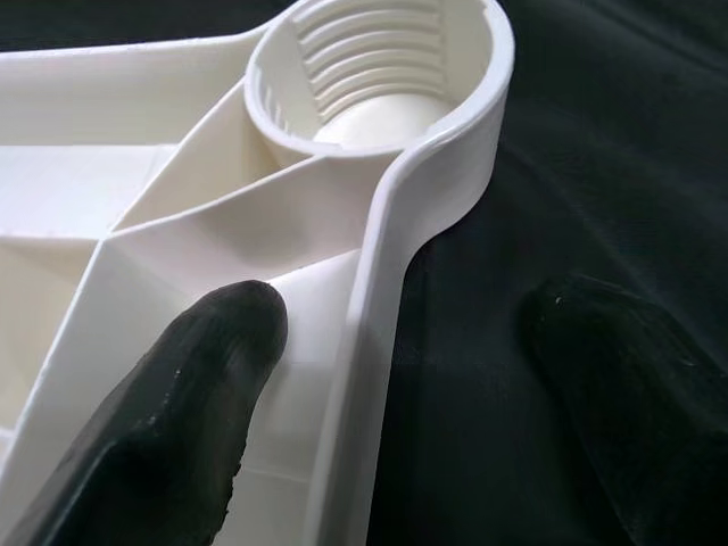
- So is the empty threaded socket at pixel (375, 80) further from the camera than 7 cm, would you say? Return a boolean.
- true
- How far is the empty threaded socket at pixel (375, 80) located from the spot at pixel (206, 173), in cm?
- Roughly 5.3 cm.
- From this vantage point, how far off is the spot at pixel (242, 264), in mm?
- It's roughly 111 mm from the lens.
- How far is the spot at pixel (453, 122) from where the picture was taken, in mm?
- 88 mm or so.
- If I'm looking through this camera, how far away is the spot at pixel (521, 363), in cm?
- The depth is 9.9 cm.
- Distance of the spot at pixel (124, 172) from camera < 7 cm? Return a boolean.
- false
